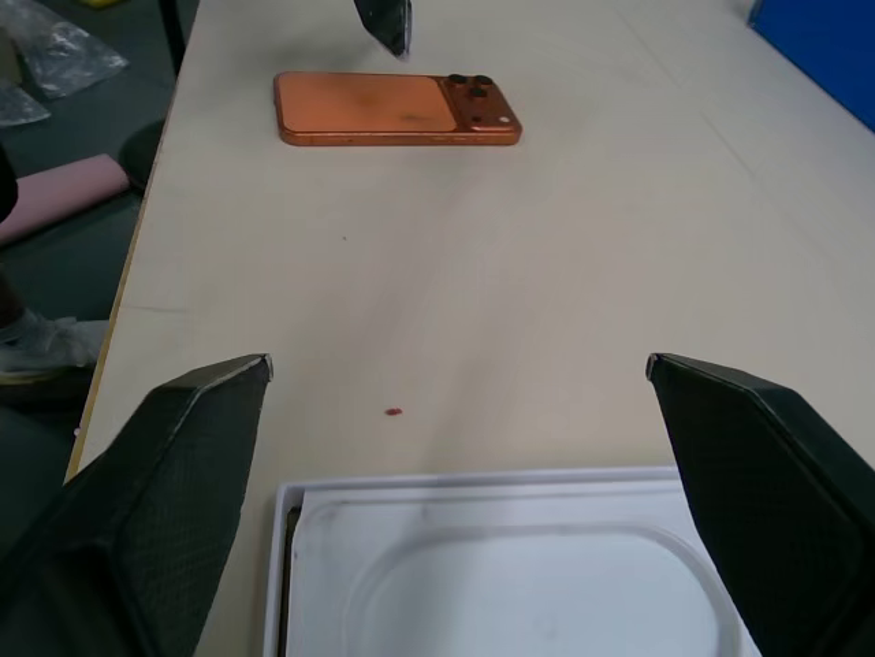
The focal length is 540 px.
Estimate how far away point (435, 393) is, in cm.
24.9
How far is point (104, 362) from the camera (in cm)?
23.8
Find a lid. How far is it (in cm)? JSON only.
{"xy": [779, 489], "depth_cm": 6.6}
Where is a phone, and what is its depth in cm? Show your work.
Location: (323, 108)
Edges: (276, 108), (510, 108)
Span in the image = 510 - 276 = 234 px
Real span: about 16.6 cm
Depth = focal length * real span / span in the image = 540 * 16.6 / 234 = 38.3 cm
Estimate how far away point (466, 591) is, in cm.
19.4
